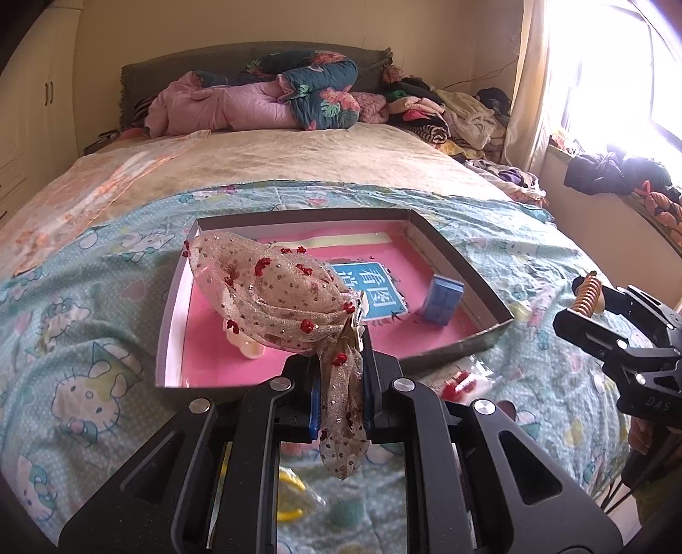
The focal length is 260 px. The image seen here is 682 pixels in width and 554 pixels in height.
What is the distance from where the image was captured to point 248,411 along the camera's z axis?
0.201ft

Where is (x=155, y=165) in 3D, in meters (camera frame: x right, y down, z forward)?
(-0.534, -0.307, 0.576)

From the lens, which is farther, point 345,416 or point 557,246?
point 557,246

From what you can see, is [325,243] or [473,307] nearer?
[473,307]

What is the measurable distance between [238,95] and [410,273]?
113.2 centimetres

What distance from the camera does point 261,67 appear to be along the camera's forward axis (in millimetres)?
1167

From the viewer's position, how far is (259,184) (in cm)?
46.1

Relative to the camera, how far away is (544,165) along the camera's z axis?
1.378 m

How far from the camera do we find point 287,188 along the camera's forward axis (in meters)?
0.465

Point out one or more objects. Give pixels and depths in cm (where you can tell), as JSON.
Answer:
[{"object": "box", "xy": [465, 273], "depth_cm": 27.7}, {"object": "quilt", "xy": [85, 340]}]

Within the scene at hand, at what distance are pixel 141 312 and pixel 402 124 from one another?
174.4 centimetres

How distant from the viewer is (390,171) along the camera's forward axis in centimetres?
64.8

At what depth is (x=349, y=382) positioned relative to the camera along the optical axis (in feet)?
0.270

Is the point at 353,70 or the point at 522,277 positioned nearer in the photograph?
the point at 522,277

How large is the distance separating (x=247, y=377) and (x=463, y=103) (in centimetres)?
205.4

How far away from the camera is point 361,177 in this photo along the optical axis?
571mm

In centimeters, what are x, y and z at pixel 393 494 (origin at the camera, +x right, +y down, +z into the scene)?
(3.5, 14.7, 12.4)

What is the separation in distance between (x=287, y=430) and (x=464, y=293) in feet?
0.866
